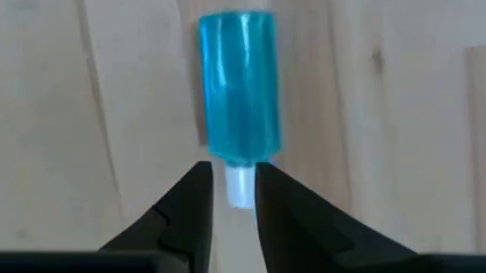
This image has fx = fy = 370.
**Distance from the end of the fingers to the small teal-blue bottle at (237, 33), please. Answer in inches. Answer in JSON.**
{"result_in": 3.1}

